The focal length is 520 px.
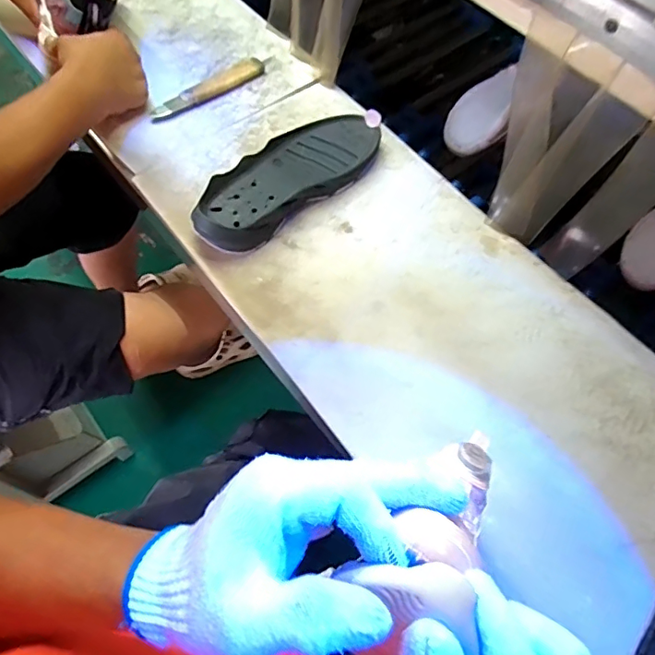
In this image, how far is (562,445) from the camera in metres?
0.478

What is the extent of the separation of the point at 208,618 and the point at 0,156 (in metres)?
0.466

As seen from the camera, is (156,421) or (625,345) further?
(156,421)

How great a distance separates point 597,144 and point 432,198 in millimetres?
190

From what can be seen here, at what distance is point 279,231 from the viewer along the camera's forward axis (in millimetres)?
578

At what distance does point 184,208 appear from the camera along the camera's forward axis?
1.972 ft

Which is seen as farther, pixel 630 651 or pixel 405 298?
pixel 405 298

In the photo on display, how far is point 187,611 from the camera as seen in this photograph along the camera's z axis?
250mm

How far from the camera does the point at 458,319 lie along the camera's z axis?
1.753 ft

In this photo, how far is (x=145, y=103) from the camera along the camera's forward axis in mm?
655

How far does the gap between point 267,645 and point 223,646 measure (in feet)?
0.070

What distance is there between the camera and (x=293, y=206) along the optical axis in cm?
57.7

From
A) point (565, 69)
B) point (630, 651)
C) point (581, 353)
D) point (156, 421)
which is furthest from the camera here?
point (156, 421)

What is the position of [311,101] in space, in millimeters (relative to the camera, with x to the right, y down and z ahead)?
(-21, -297, 682)

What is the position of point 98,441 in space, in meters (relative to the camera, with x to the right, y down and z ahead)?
(-0.492, 0.245, 1.116)

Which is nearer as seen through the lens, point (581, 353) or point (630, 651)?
point (630, 651)

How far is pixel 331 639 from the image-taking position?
216 millimetres

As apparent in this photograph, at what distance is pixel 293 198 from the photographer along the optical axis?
56.7cm

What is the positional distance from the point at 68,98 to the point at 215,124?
0.564 ft

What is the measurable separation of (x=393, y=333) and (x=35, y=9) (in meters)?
0.635

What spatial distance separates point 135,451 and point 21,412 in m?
0.620

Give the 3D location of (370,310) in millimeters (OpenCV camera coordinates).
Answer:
(44, -18, 537)

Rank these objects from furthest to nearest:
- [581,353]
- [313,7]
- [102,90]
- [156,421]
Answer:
[156,421] > [313,7] > [102,90] > [581,353]
